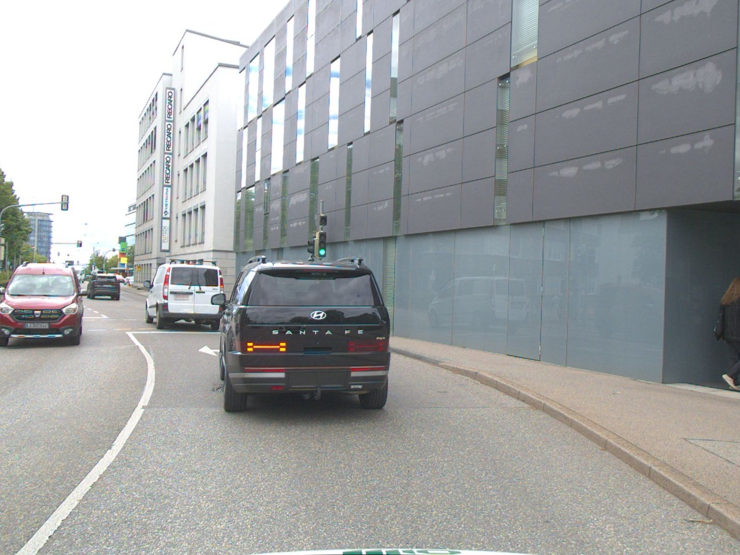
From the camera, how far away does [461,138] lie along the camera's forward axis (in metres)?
18.6

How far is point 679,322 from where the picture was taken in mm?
12473

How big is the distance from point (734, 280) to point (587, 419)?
563 centimetres

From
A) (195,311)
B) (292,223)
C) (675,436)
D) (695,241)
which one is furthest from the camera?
(292,223)

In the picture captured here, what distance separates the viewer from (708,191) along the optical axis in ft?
37.5

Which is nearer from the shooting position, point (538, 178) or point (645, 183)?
point (645, 183)

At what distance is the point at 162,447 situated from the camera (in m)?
6.81

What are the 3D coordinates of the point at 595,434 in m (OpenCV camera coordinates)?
(2.22, 1.47, 7.37)

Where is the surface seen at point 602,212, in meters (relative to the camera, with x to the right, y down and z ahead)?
(4.28, -1.13, 13.77)

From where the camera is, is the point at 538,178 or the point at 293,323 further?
the point at 538,178

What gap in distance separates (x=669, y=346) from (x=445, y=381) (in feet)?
12.6

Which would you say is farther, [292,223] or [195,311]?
[292,223]

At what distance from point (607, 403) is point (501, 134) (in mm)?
9148

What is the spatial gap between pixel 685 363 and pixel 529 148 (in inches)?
218

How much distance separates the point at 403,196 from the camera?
21.4 meters

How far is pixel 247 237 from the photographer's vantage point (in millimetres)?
39509

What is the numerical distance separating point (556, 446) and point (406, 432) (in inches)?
59.0

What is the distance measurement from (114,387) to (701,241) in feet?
31.5

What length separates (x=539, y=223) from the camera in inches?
617

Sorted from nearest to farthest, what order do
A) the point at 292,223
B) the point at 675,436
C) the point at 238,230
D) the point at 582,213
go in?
1. the point at 675,436
2. the point at 582,213
3. the point at 292,223
4. the point at 238,230

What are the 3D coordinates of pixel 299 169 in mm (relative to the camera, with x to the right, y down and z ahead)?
(-2926, -4261, 30901)

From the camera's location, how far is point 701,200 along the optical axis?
11.5 m

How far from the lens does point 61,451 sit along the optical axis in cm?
670
